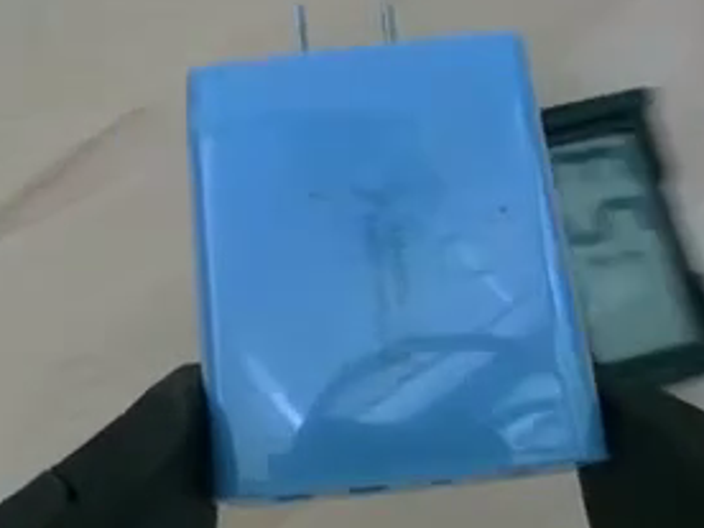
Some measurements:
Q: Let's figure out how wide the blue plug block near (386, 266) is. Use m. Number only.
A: 0.043
